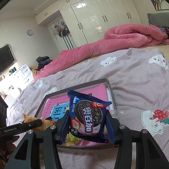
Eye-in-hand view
- What is the Euclidean distance between the blue Oreo packet at 89,115 and the rolled pink duvet at 114,43? Roughly is fine.
- 69 cm
- Along the viewing direction, how far away is the rolled pink duvet at 114,43? Roughly is fine.
- 59 cm
- Which has more distance from the camera: point 129,30 or the blue Oreo packet at 89,115?
- point 129,30
- I need the actual distance from point 100,27 to point 144,140, not the on-screen one. Roughly is fine.
- 270 cm
